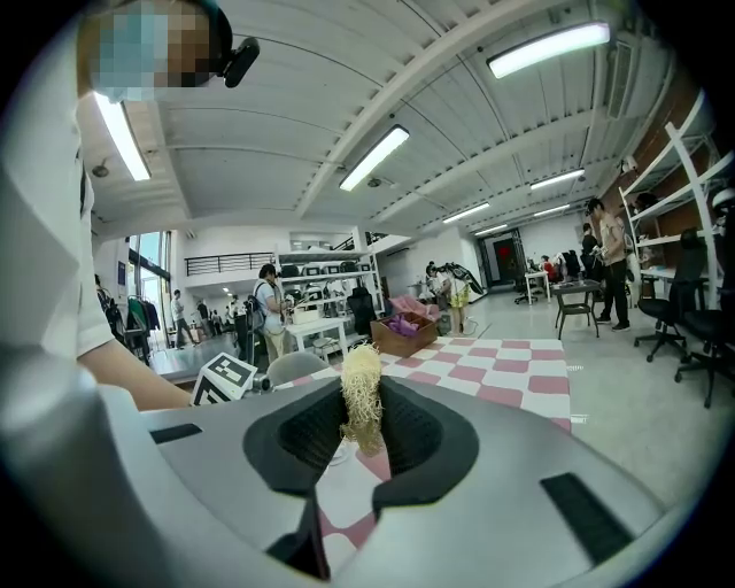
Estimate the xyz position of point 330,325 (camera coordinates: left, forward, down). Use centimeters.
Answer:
(40.2, 193.1, 38.7)

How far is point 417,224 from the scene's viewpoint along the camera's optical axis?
5.169m

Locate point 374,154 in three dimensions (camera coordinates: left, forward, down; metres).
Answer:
(-0.109, 1.686, -1.576)

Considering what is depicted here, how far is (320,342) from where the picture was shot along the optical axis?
2.235 metres

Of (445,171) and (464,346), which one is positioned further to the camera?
(445,171)

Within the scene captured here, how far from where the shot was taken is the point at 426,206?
3.952m

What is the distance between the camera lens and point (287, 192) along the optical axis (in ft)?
8.591

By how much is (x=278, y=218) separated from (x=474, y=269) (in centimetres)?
577.2

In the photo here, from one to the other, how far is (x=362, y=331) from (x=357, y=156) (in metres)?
2.730

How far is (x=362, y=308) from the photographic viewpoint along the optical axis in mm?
3023

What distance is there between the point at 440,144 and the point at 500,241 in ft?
15.464

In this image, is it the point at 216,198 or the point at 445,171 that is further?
the point at 445,171

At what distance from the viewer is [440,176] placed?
275.1cm

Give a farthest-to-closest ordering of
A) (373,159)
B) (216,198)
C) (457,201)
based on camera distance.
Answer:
(457,201)
(216,198)
(373,159)

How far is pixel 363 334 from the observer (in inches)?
114.27

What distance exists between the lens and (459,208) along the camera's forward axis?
14.013 ft

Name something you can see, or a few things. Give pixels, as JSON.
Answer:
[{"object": "yellow scrubber", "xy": [360, 397]}]

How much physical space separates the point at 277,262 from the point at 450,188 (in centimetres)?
376.5
